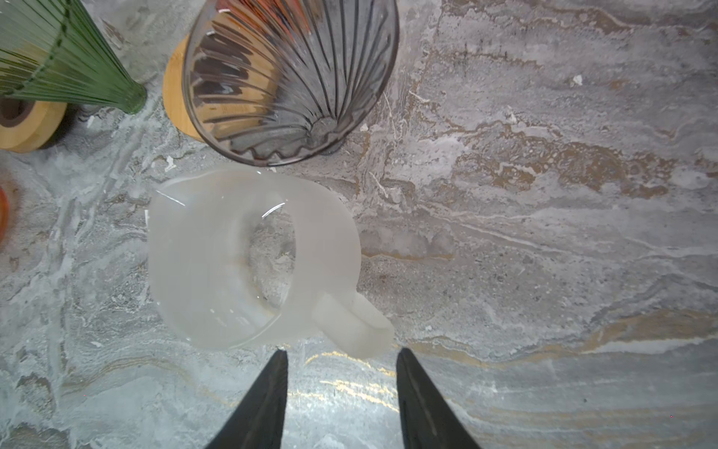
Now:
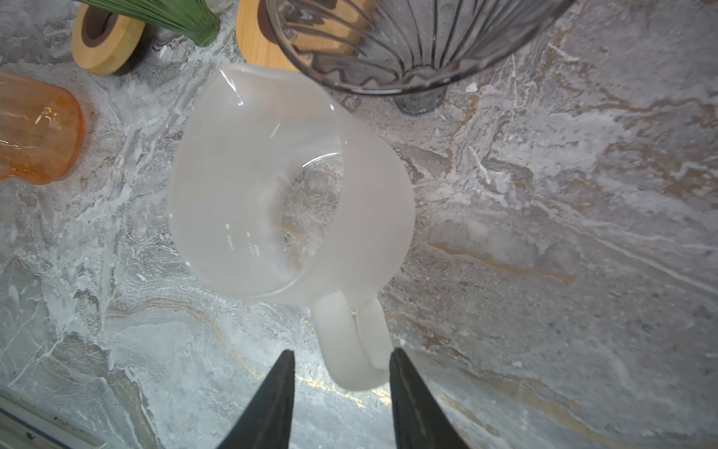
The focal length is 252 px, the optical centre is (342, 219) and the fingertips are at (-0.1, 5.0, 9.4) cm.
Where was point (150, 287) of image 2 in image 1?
[107, 351]
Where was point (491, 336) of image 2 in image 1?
[408, 312]
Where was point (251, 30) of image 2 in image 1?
[178, 101]
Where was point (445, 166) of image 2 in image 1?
[355, 189]
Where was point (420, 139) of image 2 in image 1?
[333, 171]
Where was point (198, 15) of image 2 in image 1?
[123, 87]
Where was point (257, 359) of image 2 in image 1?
[227, 387]
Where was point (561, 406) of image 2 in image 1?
[460, 350]
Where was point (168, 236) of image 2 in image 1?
[121, 296]
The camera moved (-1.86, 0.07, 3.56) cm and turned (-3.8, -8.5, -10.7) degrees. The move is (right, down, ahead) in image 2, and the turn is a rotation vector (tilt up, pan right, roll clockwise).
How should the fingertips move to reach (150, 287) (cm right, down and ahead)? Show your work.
Same point in image 1: (107, 351)
Lens distortion: small
Corrected for the turn = (107, 351) rotated by (3.8, 8.5, 10.7) degrees = (158, 281)
Parallax in x = 158 - 150 = 8 px, too small to triangulate
Depth ≈ 21.6 cm
Right of the camera ≈ -16.5 cm
Down from the camera ≈ 5.4 cm
From the fingertips = (right, down, depth) - fingertips = (-16.5, 5.4, 21.6) - (-0.1, 5.0, 9.4) = (-16.4, 0.4, 12.2) cm
Would closing now pinch that exact spot? no
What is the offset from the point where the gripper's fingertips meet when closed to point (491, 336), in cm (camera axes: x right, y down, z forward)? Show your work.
Same point in image 1: (408, 312)
Lens distortion: small
Corrected for the turn = (408, 312) rotated by (3.8, 8.5, 10.7) degrees = (430, 312)
Parallax in x = 430 - 491 = -61 px
Pixels from centre = 430 - 342 = 88 px
Depth = (focal length × move right - pixels from centre × move ahead) / parallax = (252 × (-1.86) - 88 × 3.56) / (-61) = (-468.72 - 313.28) / (-61) = -782 / (-61) = 12.8 cm
Right of the camera ≈ 7.7 cm
Down from the camera ≈ 5.6 cm
From the fingertips = (right, down, depth) - fingertips = (7.7, 5.6, 12.8) - (-0.1, 5.0, 9.4) = (7.8, 0.6, 3.4) cm
Would closing now pinch that exact spot? no
